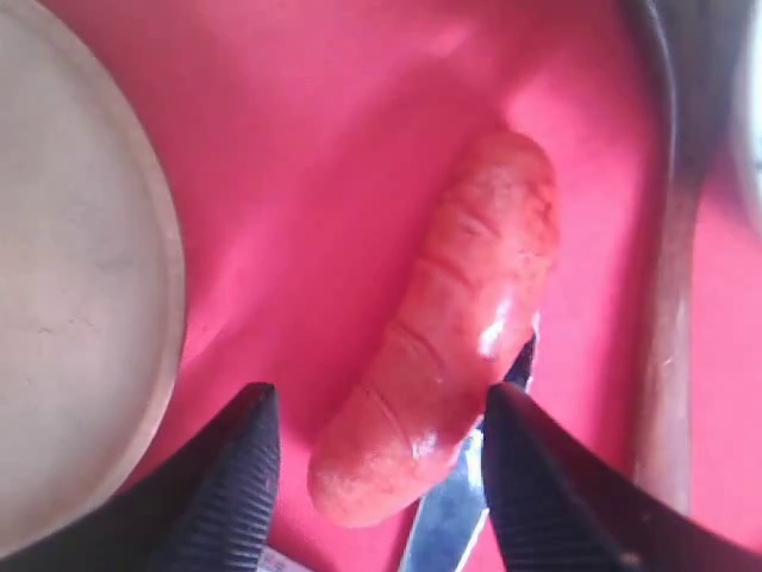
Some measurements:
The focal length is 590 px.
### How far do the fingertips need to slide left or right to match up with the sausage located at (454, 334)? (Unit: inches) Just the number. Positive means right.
0.5

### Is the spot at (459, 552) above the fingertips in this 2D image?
no

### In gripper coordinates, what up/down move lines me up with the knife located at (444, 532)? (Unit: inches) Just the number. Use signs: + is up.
-1.7

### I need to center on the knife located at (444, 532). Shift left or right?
right

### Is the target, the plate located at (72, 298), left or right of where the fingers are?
left

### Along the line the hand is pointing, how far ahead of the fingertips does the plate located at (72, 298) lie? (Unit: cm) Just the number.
3.2

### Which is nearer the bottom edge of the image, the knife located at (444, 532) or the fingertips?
the knife located at (444, 532)

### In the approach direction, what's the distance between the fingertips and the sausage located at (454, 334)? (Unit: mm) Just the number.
6

